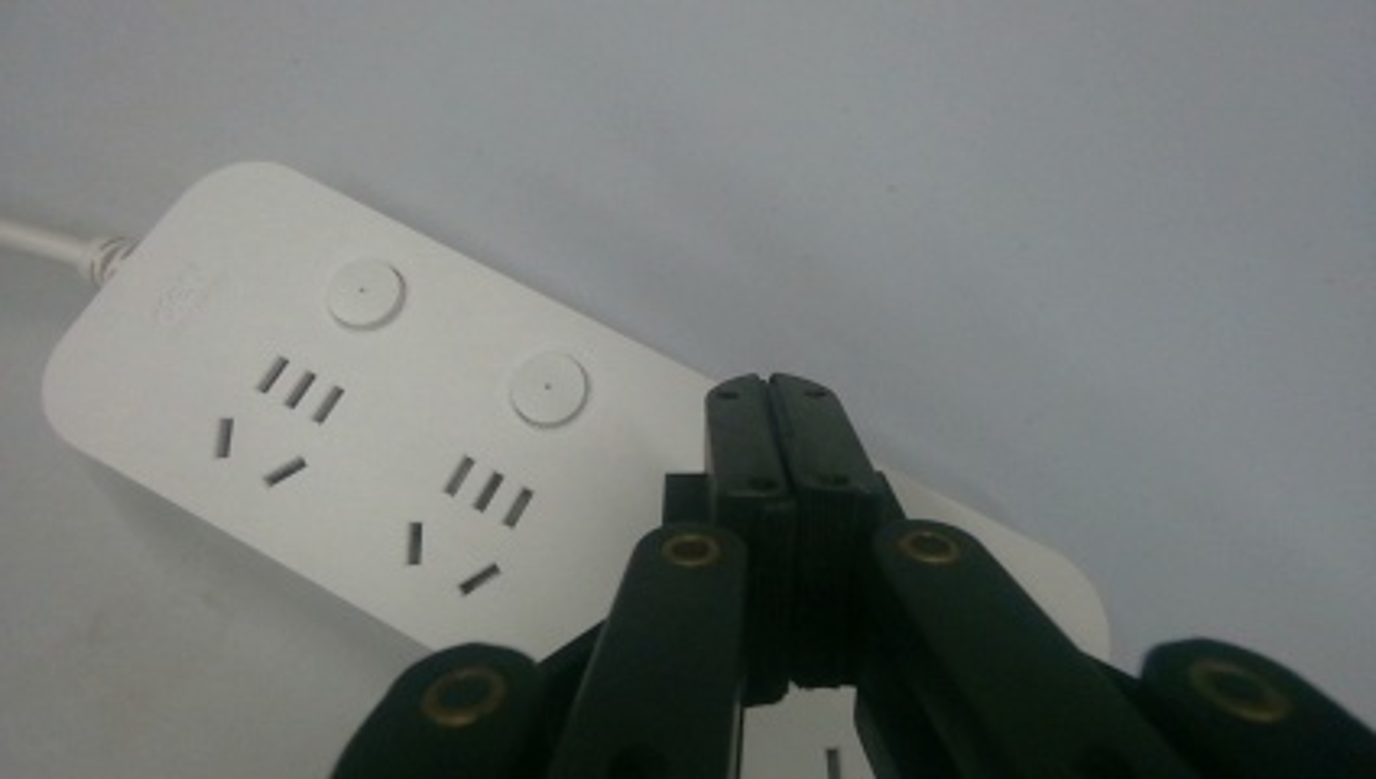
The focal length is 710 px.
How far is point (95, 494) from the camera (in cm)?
15.6
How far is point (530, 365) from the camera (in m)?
0.135
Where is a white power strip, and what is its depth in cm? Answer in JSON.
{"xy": [397, 420], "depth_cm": 13.2}
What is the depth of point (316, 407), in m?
0.132
